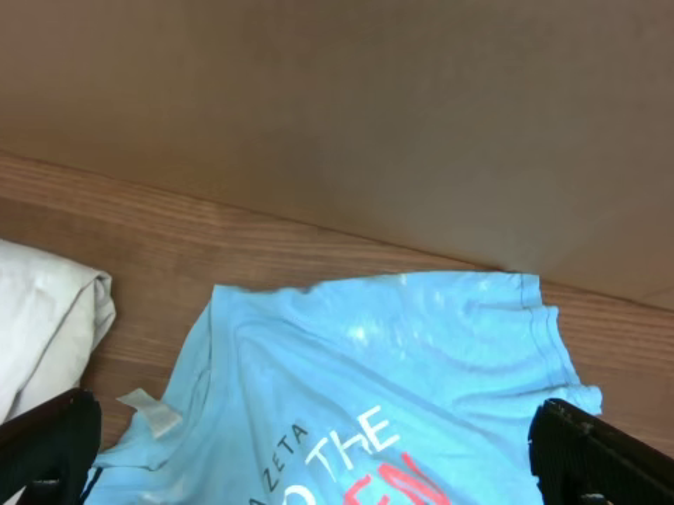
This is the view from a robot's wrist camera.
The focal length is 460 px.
> Does the surface at 642,139 or the surface at 611,205 sit farther from the camera?
The surface at 611,205
> Out of the surface at 520,458 and the surface at 209,52, which is closer in?
The surface at 209,52
> Please identify which of the surface at 254,469 and the surface at 332,84 is nearest the camera.
The surface at 332,84
> Estimate the real-world distance between the surface at 163,286 and the surface at 642,139.
Approximately 375 millimetres
> Give me the range from the camera to the surface at 163,286.
Approximately 414 millimetres
> What's the as-the-crow-flies distance from the surface at 254,469 to the surface at 209,52?
Approximately 307 millimetres
> Between the surface at 520,458 and the surface at 332,84, how far is it?
Approximately 352 millimetres
